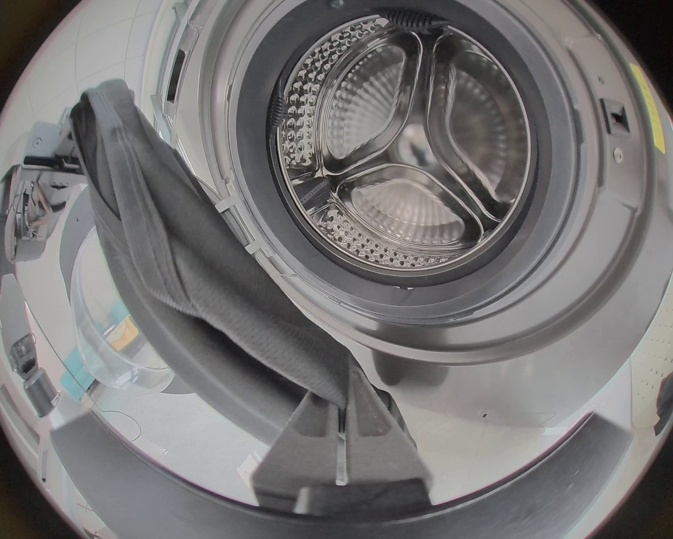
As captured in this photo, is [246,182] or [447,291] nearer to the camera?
[447,291]

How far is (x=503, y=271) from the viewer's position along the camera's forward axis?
0.105 meters

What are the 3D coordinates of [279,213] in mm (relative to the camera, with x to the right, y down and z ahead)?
(-84, -82, 252)

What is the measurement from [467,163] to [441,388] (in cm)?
39.9

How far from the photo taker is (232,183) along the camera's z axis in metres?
0.227

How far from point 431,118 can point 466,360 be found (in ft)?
1.285

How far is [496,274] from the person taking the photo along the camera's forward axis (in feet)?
0.363

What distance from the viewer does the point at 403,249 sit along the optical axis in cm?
45.5

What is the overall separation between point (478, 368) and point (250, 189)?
359 millimetres

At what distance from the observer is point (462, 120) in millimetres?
233

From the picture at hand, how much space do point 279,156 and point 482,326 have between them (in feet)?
1.075

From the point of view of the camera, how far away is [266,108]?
0.543 feet

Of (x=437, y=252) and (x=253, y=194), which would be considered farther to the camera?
(x=437, y=252)

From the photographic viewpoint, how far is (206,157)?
21.1 cm

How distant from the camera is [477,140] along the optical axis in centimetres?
24.2

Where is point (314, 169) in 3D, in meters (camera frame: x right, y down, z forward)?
(-0.063, -0.269, 0.450)

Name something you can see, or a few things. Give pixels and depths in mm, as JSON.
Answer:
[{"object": "steel drum", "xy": [407, 140], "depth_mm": 299}]

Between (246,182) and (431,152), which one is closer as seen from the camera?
(246,182)
